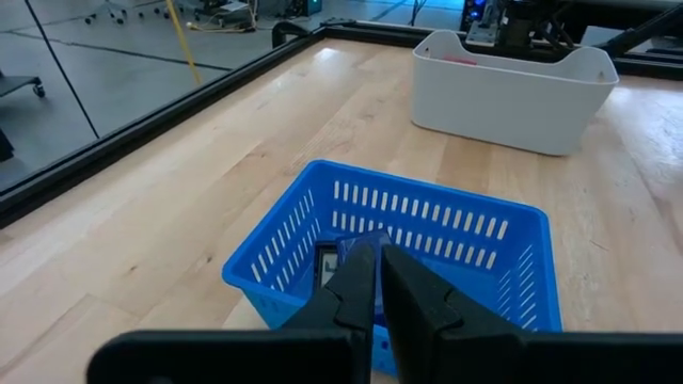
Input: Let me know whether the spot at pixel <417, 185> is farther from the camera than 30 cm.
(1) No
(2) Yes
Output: 1
